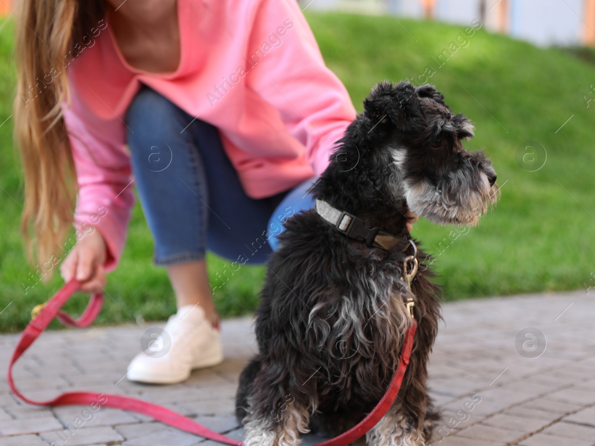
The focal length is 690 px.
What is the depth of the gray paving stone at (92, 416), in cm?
299.0
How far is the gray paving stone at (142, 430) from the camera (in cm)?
285.9
